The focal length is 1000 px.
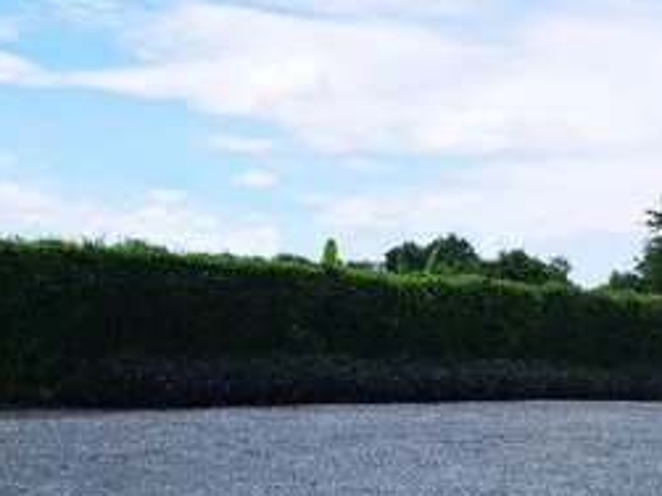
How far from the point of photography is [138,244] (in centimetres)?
1365

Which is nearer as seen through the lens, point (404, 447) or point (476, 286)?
point (404, 447)

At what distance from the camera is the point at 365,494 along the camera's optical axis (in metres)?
7.15

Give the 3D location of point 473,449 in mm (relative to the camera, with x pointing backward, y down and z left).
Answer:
(-9509, 1908, -1356)

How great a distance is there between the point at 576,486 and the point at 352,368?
22.7 feet

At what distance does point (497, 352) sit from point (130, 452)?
9415 millimetres

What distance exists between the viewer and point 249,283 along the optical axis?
14065 millimetres

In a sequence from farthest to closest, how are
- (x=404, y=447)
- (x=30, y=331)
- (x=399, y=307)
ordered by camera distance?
(x=399, y=307) > (x=30, y=331) > (x=404, y=447)

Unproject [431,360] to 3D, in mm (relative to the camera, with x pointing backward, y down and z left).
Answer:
(-15832, 1766, -1594)

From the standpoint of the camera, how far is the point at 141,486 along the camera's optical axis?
23.7ft

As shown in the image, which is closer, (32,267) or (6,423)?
(6,423)

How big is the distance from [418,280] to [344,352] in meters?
1.82

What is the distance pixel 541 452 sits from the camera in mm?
9503

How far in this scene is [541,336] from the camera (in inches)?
695

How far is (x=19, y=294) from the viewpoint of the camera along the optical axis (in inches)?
484

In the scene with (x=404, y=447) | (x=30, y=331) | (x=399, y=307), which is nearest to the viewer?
(x=404, y=447)

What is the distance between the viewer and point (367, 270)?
15677 mm

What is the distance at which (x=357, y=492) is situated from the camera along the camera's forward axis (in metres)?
7.24

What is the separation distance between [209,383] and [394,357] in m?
3.50

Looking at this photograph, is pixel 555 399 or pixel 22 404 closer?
pixel 22 404

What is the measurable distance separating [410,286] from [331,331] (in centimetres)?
160

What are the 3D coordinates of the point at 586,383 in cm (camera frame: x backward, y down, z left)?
(-1743, 238, -449)

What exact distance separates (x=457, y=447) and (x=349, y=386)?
4.69m
